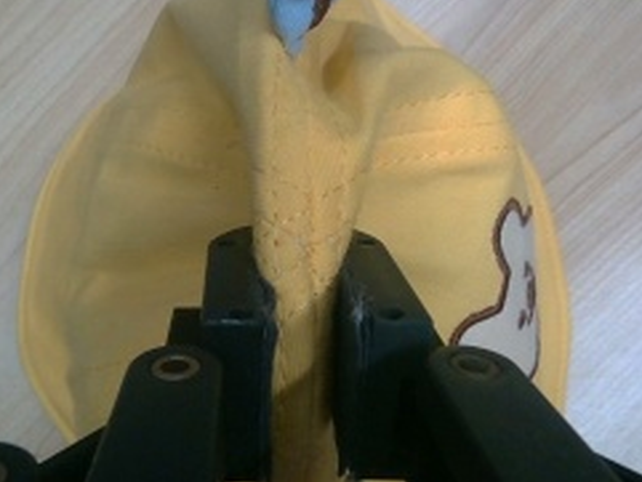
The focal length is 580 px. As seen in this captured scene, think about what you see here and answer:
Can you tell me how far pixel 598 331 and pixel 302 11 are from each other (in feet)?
0.549

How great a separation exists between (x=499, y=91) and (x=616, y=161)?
0.157 ft

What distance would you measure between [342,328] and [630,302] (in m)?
0.164

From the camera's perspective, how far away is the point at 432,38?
23.1 centimetres

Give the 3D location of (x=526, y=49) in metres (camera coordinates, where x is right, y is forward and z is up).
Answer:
(0.075, 0.231, 0.071)

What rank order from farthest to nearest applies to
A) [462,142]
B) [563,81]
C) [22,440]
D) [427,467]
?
[563,81] → [22,440] → [462,142] → [427,467]

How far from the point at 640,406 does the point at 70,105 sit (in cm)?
24.0

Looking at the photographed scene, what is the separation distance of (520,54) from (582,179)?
0.052 meters

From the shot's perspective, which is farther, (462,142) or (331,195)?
(462,142)

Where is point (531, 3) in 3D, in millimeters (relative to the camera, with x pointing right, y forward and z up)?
(78, 233, 89)

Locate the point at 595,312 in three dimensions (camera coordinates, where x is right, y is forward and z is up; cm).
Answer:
(9.4, 21.6, -2.5)

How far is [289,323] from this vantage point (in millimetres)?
91

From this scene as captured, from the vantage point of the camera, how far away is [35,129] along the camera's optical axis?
0.745 ft

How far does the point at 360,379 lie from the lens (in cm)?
8.0

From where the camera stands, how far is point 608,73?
0.229m

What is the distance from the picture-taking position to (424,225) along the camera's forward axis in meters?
0.141

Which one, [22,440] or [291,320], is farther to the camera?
[22,440]

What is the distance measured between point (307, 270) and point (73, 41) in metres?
0.194

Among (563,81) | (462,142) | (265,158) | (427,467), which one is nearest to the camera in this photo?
(427,467)

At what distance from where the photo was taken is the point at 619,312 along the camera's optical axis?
0.216 metres

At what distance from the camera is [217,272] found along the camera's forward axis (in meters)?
0.092

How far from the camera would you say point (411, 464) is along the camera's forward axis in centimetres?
7.9

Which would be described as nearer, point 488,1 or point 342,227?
point 342,227
